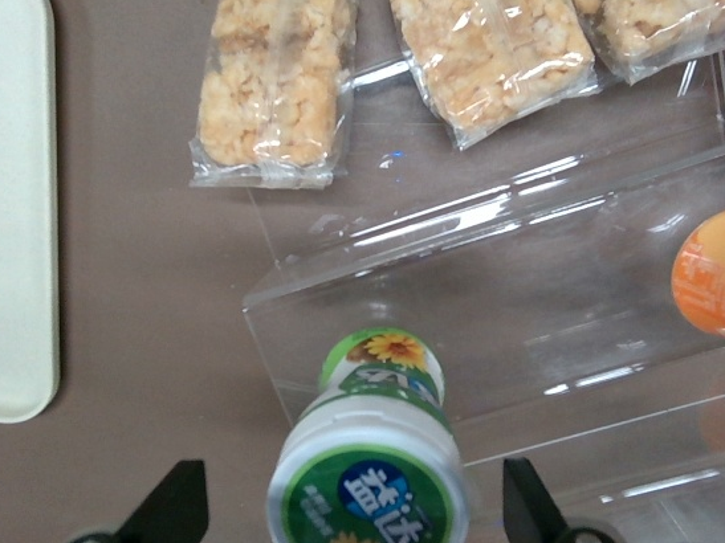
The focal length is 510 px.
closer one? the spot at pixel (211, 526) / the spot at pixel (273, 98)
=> The spot at pixel (273, 98)
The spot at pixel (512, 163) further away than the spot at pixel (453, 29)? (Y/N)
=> Y
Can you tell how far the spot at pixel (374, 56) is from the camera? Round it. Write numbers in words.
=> Twenty-six centimetres
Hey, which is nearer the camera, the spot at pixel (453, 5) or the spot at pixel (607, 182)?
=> The spot at pixel (453, 5)
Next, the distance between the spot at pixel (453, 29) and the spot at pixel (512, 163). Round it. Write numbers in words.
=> Eight centimetres
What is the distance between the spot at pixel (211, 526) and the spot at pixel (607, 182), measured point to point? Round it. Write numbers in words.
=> Thirty-two centimetres
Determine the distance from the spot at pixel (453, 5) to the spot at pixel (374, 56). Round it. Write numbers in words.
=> Five centimetres
